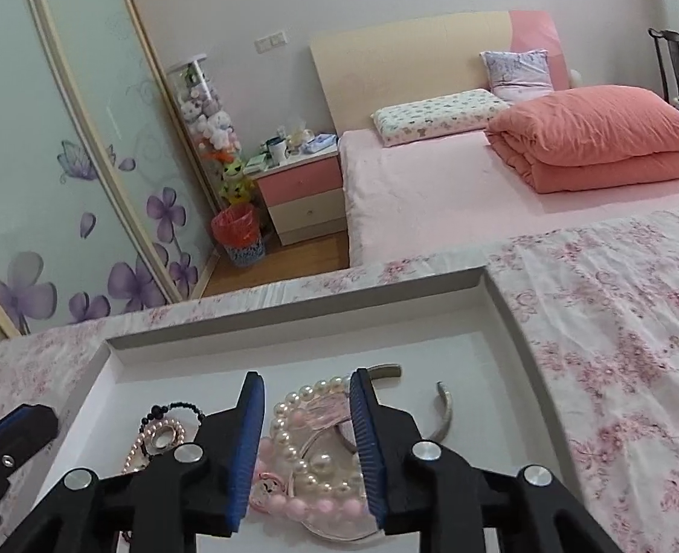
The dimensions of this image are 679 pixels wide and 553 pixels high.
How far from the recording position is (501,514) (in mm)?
64

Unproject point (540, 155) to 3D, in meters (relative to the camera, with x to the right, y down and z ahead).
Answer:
(0.567, -0.339, 0.898)

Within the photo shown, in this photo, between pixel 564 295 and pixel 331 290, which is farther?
pixel 331 290

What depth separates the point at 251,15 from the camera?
167.1cm

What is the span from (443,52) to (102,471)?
85.98 inches

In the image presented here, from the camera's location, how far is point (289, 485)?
166 millimetres

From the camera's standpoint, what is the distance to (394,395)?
0.699 feet

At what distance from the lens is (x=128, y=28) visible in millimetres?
1507

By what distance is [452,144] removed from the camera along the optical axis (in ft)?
4.748

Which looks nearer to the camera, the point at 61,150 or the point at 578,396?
the point at 578,396

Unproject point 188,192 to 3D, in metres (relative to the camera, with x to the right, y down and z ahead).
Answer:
(-0.857, -0.486, 1.973)

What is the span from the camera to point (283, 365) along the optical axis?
0.845 ft

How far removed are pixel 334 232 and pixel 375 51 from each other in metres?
1.032

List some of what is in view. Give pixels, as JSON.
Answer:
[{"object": "silver open bangle", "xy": [444, 409]}, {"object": "bedspread", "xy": [672, 379]}]

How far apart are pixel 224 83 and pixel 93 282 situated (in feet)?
4.522

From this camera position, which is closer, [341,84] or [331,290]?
[331,290]

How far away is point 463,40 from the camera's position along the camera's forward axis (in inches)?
66.25

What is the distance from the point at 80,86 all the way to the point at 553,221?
1.787m
